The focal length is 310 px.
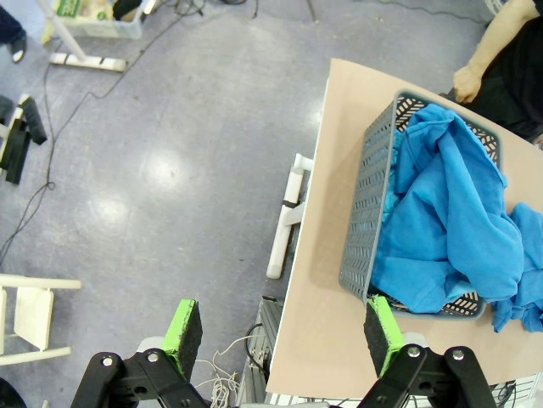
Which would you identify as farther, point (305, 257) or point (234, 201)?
point (234, 201)

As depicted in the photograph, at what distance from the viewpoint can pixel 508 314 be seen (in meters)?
0.45

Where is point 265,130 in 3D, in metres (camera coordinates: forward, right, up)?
(1.365, -0.035, 0.334)

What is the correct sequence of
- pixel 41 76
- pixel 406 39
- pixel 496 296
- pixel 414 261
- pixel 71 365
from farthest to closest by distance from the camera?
1. pixel 406 39
2. pixel 41 76
3. pixel 71 365
4. pixel 414 261
5. pixel 496 296

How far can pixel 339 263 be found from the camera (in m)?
0.48

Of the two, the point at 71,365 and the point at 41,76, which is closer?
the point at 71,365

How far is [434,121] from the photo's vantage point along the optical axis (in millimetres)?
345

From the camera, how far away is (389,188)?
0.42m

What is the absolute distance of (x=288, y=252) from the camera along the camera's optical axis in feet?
4.32

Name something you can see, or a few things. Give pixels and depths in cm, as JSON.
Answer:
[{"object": "floor", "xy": [153, 170], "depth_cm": 129.6}]

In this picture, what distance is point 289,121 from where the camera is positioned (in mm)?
1382

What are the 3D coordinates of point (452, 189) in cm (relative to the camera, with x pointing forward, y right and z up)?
(33.8, 22.2, 1.9)

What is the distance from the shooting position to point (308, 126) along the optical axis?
139.0 centimetres

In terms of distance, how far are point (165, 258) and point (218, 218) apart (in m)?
0.29

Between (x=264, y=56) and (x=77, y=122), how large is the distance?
99.0 cm

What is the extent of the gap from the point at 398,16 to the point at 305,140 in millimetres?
1079

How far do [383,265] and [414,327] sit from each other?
7.65 inches

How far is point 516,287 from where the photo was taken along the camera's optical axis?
11.34 inches
